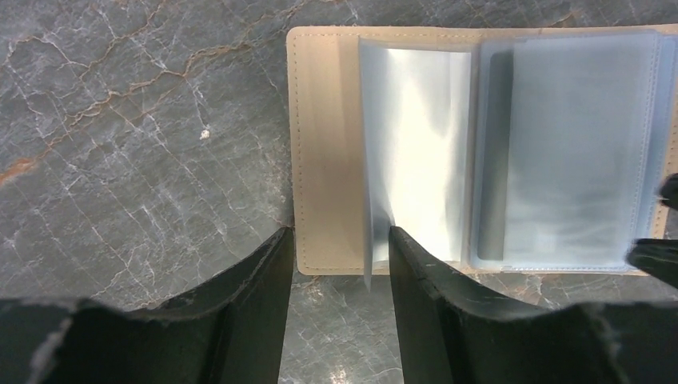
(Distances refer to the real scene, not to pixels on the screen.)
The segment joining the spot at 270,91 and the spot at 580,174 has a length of 0.13 m.
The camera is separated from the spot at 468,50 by 0.14 m.
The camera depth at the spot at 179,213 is 0.16 m.
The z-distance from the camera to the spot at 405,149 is 0.15 m.
